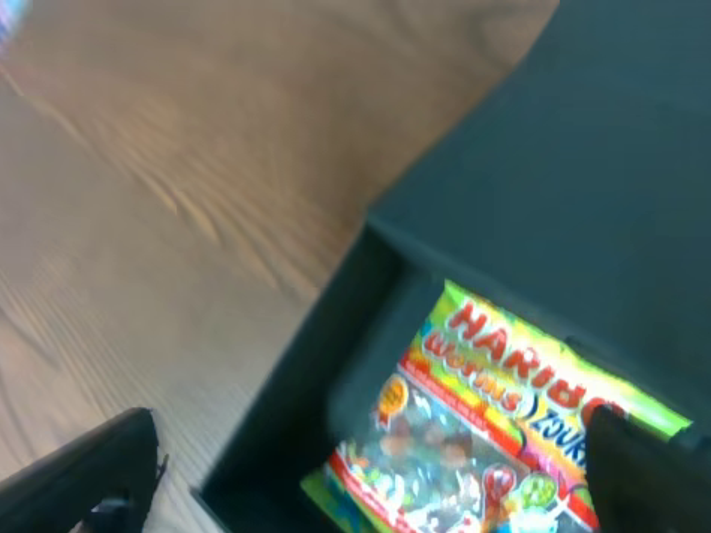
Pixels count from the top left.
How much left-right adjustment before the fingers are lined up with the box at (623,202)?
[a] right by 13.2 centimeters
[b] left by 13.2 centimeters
[a]
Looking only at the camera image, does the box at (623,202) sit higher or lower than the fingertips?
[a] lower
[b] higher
[b]
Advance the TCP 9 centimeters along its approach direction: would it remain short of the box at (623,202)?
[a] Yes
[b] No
[a]
